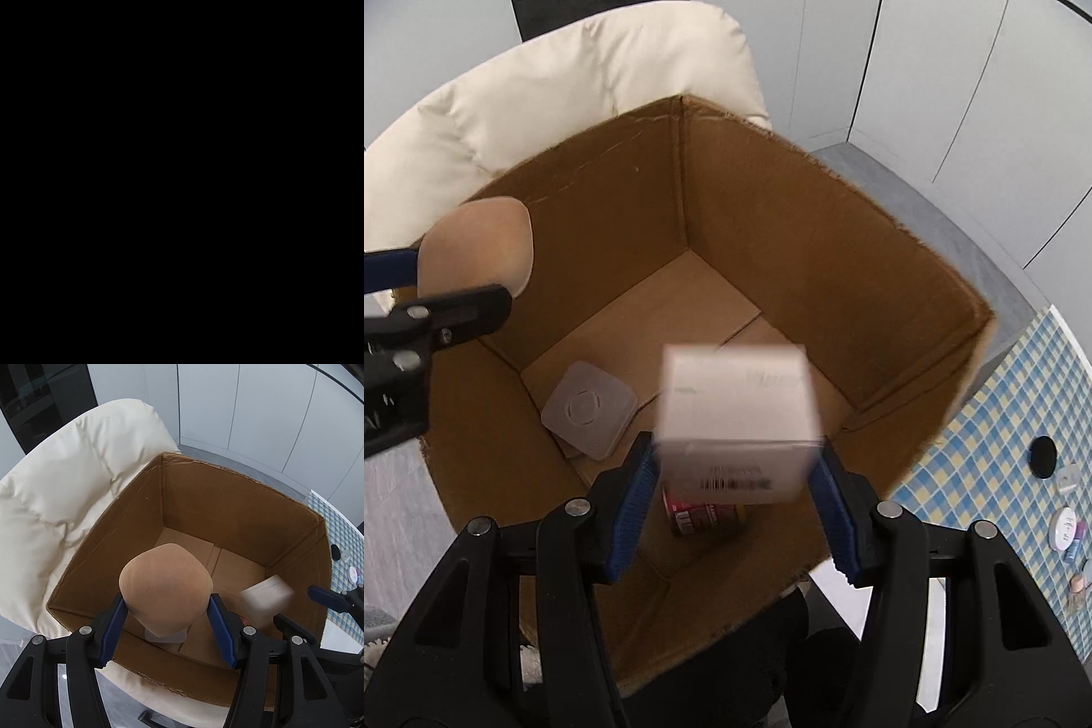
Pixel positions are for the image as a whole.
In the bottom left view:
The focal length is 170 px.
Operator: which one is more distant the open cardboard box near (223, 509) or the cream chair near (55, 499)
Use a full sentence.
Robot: Seen from the camera, of the open cardboard box near (223, 509) and the cream chair near (55, 499) the further one is the open cardboard box.
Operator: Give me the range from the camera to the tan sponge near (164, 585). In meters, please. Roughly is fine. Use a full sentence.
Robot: The camera is separated from the tan sponge near (164, 585) by 0.11 m.
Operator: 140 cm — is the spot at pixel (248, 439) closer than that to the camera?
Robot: yep
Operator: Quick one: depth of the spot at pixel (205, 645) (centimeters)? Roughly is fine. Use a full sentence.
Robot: Measured from the camera, the spot at pixel (205, 645) is 31 cm away.
